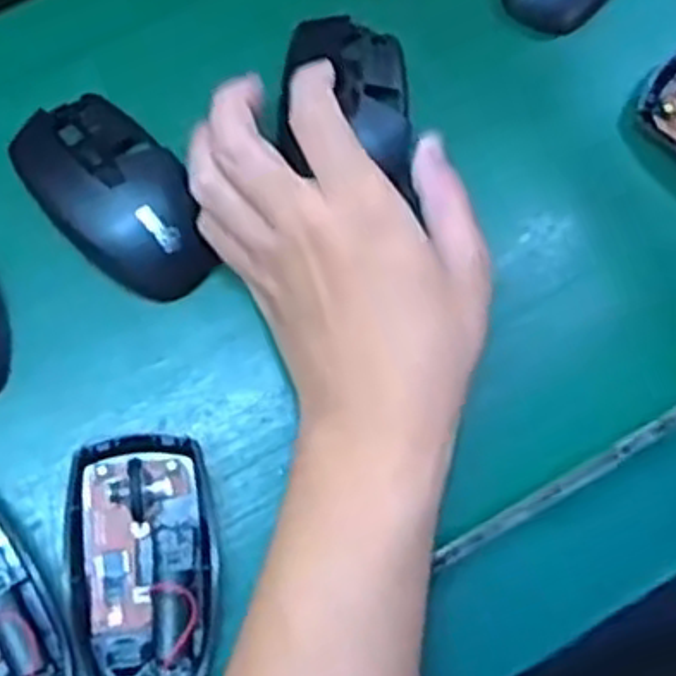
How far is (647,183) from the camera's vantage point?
1.803 feet

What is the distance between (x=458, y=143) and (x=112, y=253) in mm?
216

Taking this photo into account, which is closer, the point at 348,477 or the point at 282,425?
the point at 348,477

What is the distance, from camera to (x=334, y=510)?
393 millimetres

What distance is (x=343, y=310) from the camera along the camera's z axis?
0.400 m

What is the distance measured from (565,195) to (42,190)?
0.278 meters

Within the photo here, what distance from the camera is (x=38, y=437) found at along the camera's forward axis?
446 mm

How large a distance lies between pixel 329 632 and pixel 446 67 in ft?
1.009

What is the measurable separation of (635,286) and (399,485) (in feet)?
0.748

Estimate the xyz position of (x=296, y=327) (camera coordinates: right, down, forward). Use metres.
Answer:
(-0.017, -0.004, 0.416)

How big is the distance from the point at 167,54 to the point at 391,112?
0.157m

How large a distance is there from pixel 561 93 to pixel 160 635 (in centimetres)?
33.7

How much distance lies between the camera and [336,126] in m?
0.401

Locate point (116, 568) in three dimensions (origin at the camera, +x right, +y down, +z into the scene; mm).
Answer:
(-90, 92, 424)

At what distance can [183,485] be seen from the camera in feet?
1.431

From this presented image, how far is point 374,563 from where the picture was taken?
38.7 cm

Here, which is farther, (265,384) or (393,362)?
(265,384)

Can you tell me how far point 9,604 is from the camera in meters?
0.412

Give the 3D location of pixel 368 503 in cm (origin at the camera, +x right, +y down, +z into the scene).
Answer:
(1.1, 6.0, 39.1)

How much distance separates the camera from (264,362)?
0.455m

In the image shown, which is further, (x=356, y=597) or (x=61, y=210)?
(x=61, y=210)
